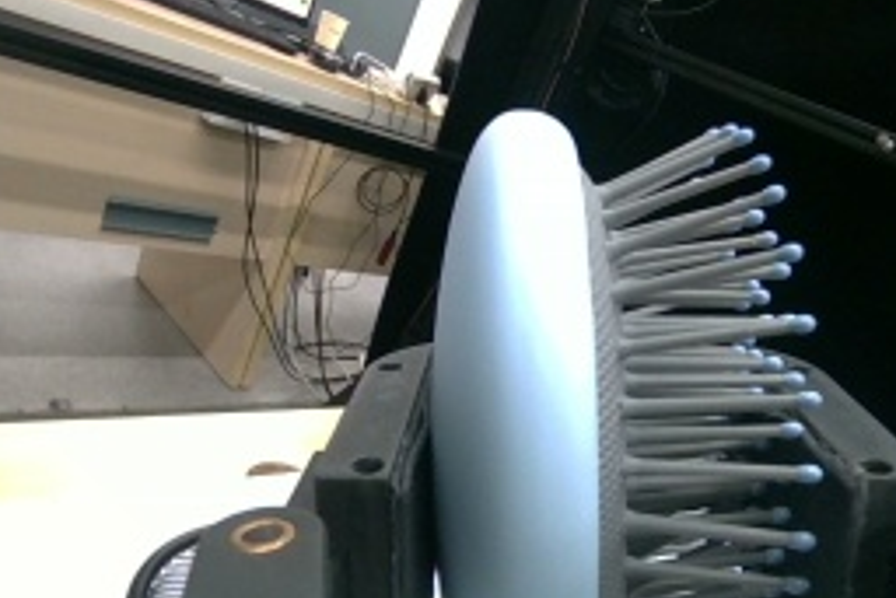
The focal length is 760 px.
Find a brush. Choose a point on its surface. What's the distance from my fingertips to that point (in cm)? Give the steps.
Where the fingertips would meet: at (574, 413), depth ≈ 11.4 cm
Brush: at (617, 400), depth ≈ 8.4 cm
Forward = object depth - fingertip depth = 8.4 - 11.4 = -3.0 cm
Right of the fingertips ≈ 0.2 cm
Down from the fingertips ≈ -0.3 cm
Total distance = sqrt(forward^2 + right^2 + down^2) = sqrt((-3.0)^2 + 0.2^2 + (-0.3)^2) = 3.0 cm
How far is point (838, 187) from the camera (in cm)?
119.4
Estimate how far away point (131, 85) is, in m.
0.963
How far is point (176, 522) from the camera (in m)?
0.397
